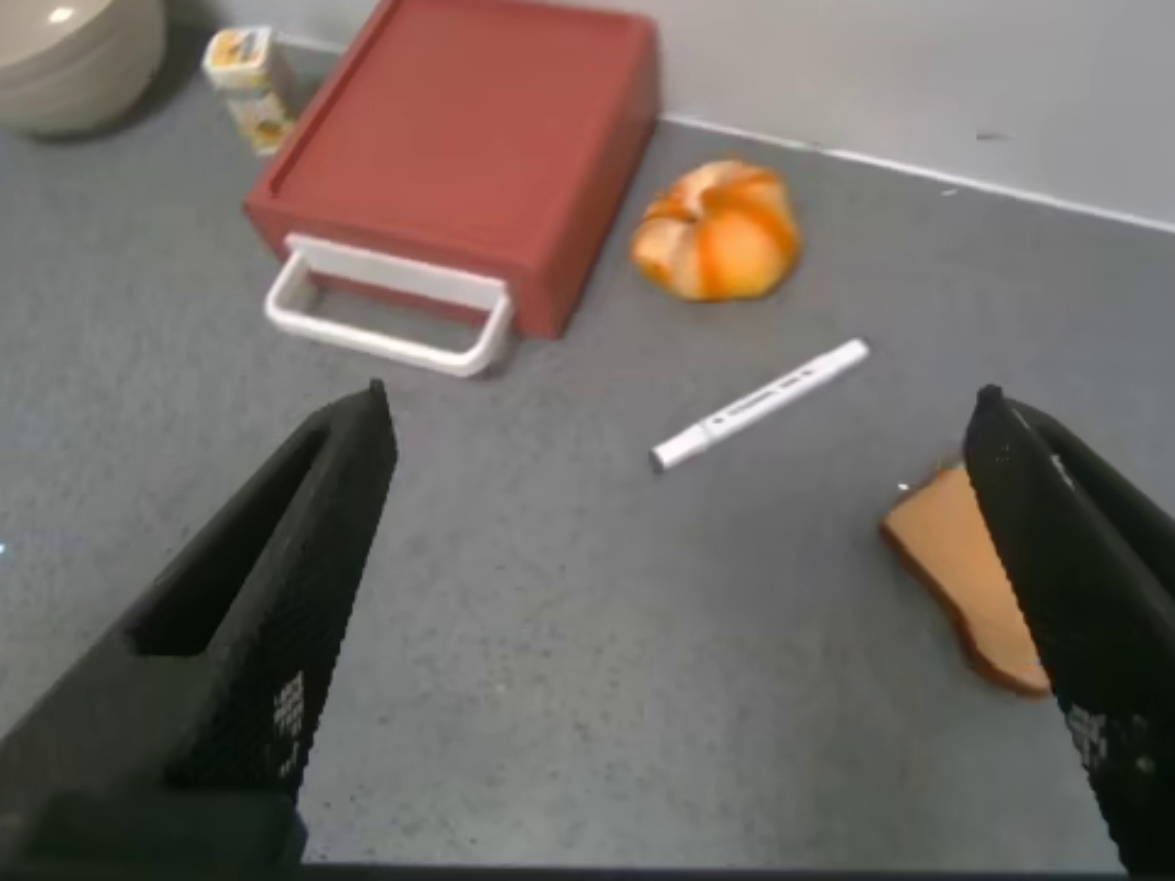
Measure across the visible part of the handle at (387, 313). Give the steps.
Physical size ≈ 6.1 cm
Endpoints: (377, 356), (401, 259)
Apparent size = √((401 - 377)² + (356 - 259)²) = 100 px
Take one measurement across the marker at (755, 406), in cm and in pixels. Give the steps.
Physical size ≈ 14.6 cm
Endpoints: (651, 464), (865, 345)
Apparent size = √((865 - 651)² + (464 - 345)²) = 245 px
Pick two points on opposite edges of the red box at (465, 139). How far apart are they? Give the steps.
Physical size ≈ 20.2 cm
Endpoints: (329, 81), (617, 205)
Apparent size = √((617 - 329)² + (205 - 81)²) = 314 px
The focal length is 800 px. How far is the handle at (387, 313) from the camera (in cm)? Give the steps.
Distance from the camera = focal length · physical size / apparent size = 800 · 6.1 / 100 = 48.8 cm
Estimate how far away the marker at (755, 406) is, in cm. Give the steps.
Distance from the camera = focal length · physical size / apparent size = 800 · 14.6 / 245 = 47.7 cm
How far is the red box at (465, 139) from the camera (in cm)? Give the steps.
Distance from the camera = focal length · physical size / apparent size = 800 · 20.2 / 314 = 51.5 cm
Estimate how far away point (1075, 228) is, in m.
0.51
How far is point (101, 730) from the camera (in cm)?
6.5
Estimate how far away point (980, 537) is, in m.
0.41
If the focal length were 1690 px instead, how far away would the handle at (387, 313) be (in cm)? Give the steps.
Distance from the camera = focal length · physical size / apparent size = 1690 · 6.1 / 100 = 103.1 cm
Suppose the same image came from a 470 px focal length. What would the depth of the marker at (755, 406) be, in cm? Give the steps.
Distance from the camera = focal length · physical size / apparent size = 470 · 14.6 / 245 = 28.0 cm
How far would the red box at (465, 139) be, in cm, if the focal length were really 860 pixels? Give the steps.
Distance from the camera = focal length · physical size / apparent size = 860 · 20.2 / 314 = 55.3 cm
